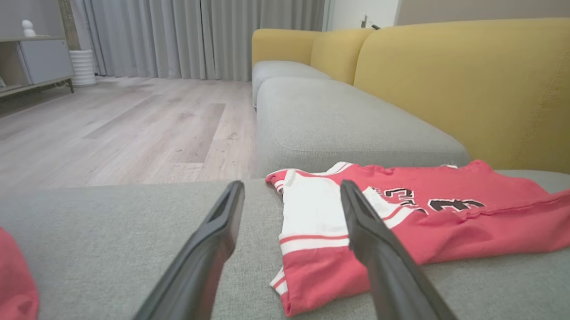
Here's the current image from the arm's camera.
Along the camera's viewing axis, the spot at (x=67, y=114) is 169 cm out.
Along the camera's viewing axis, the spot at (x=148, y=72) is 321 cm out.
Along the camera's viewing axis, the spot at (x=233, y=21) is 309 cm out.
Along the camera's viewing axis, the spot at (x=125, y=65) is 313 cm out.
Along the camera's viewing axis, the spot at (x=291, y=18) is 317 cm out.
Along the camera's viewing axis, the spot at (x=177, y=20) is 301 cm out.
